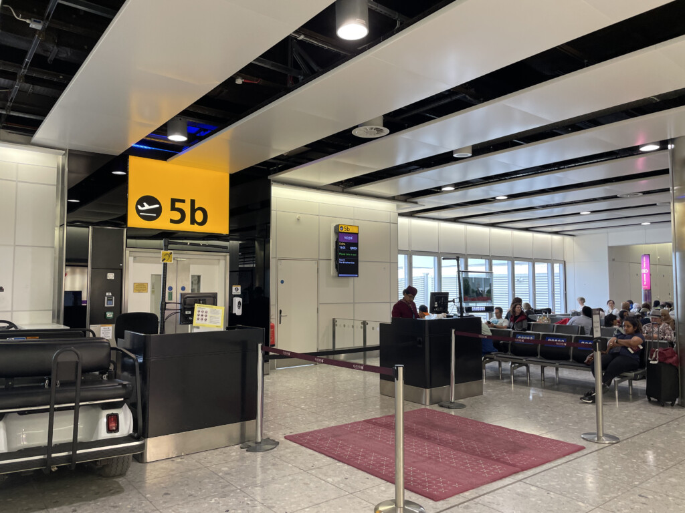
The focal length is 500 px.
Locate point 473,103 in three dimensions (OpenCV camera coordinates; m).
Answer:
(1.70, -1.99, 6.45)

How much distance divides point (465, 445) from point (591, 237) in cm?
1674

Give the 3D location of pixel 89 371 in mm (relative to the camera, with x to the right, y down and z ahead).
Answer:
(-1927, 873, 3777)

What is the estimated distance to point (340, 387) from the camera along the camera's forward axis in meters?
7.99

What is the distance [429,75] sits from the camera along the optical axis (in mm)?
4832

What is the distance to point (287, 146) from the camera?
727cm

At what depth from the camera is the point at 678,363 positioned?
6.68 metres

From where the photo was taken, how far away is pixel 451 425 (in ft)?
18.5

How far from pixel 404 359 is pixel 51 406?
4646 millimetres

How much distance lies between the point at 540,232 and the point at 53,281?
16.5 metres

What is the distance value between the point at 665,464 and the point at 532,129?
4.83 m

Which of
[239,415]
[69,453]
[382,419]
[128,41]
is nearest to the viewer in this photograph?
[69,453]

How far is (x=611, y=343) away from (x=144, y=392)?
6265 mm

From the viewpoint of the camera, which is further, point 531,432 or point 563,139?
point 563,139

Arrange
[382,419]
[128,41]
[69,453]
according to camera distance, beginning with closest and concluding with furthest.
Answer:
[69,453], [128,41], [382,419]

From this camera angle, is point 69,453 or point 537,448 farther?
point 537,448

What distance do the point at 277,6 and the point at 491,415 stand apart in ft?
16.6

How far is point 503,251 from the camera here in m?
17.4

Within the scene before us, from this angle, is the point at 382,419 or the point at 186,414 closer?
the point at 186,414

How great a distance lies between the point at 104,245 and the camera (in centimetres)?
750

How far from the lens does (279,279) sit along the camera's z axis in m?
10.2

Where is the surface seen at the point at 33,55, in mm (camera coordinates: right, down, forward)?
(-3149, -2053, 5051)

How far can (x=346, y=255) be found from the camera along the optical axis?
36.7 ft
